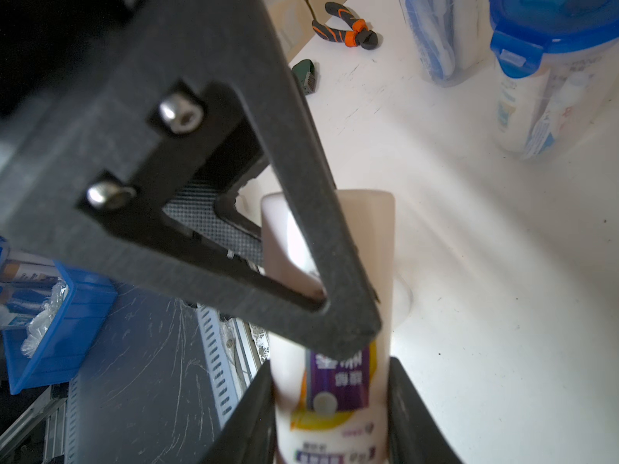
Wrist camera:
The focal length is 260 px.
(1) Could you tell me how far to the left or right the blue lid seen at (548, 26) is from the fingers? Roughly is fine. Say it as you would aloud.
Solution: Right: twelve centimetres.
(2) How far must I push the gripper forward so the fingertips line up with the blue lid seen at (548, 26)? Roughly is fine. Say it as you would aloud.
Solution: Twelve centimetres.
(3) In the wrist camera's image, what's the vertical gap between the blue lid seen at (548, 26) and the gripper's pointing direction? Roughly is fine. Say it as you would aloud.
Solution: Up: twelve centimetres.
